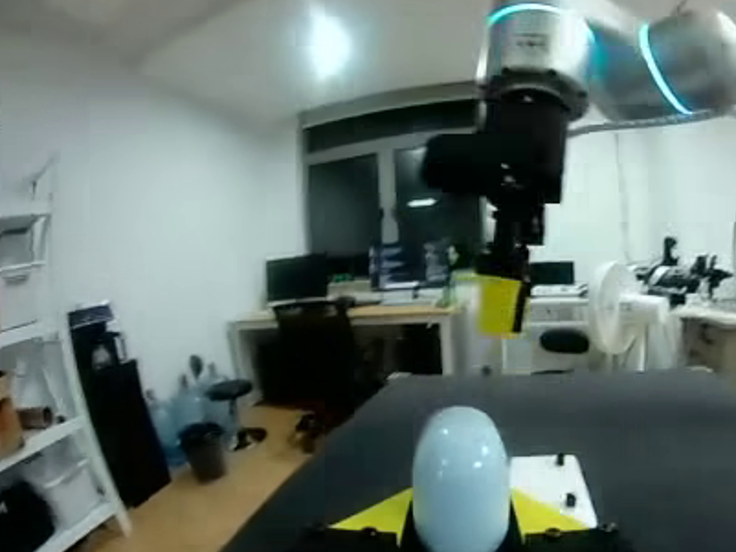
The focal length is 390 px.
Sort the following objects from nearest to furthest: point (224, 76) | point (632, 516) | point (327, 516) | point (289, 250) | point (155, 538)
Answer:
point (632, 516)
point (327, 516)
point (155, 538)
point (224, 76)
point (289, 250)

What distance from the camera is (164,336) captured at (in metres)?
2.155

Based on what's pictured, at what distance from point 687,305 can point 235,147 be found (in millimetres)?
3181

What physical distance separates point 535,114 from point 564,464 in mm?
349

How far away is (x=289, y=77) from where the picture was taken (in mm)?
2549

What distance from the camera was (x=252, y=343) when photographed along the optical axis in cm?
290.1

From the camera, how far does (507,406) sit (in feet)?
1.812

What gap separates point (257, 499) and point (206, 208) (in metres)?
1.926

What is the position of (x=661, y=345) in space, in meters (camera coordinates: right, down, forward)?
(1.566, 0.324, 1.618)

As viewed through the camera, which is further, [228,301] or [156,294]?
[228,301]

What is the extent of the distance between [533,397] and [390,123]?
2.970 m

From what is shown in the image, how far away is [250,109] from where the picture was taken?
9.585 feet

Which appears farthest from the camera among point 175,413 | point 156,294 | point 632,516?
point 156,294

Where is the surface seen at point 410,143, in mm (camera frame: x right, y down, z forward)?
(302, -1104, 3078)

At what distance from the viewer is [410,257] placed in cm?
256.2

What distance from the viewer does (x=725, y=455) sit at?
26.1cm

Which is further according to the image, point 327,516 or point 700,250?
point 700,250

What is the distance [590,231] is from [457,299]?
1090 millimetres

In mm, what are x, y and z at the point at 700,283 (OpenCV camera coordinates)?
(1534, -41, 1328)

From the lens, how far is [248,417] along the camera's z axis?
8.706 ft

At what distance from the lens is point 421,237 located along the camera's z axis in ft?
10.098

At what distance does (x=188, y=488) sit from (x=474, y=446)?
7.032ft

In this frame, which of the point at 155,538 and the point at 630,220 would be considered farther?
the point at 630,220
